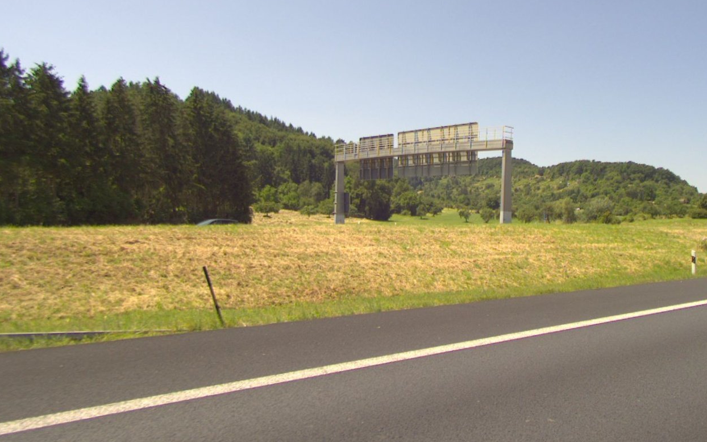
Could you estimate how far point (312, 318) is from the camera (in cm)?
970

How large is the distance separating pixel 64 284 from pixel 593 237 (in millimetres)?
25585

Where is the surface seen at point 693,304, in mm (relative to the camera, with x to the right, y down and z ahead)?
(7241, 1714, 11528)

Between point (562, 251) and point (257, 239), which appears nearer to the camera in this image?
point (257, 239)

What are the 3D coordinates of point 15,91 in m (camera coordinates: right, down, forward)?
(-33.76, -12.48, 59.19)

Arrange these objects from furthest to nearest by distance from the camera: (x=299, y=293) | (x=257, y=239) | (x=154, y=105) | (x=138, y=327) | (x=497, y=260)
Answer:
(x=154, y=105) > (x=497, y=260) > (x=257, y=239) > (x=299, y=293) > (x=138, y=327)

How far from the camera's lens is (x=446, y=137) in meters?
47.1

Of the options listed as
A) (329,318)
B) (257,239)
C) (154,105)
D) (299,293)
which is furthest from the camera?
(154,105)

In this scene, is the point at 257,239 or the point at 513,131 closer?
the point at 257,239

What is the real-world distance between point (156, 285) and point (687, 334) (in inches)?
411

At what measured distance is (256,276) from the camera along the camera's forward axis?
14.5 metres

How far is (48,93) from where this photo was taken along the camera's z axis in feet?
207

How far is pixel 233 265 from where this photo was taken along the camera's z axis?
14890mm

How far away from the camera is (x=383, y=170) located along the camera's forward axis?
2091 inches

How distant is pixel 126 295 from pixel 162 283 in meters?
0.99

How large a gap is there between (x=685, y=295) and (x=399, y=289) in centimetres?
723

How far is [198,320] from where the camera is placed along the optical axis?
9.23 meters

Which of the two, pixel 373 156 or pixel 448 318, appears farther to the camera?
pixel 373 156

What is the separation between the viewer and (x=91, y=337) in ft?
27.0

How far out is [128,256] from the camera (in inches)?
555

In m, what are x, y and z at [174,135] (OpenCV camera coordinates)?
(-24.57, -11.34, 80.19)

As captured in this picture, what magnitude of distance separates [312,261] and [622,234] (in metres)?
23.5

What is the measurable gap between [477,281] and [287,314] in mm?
9009
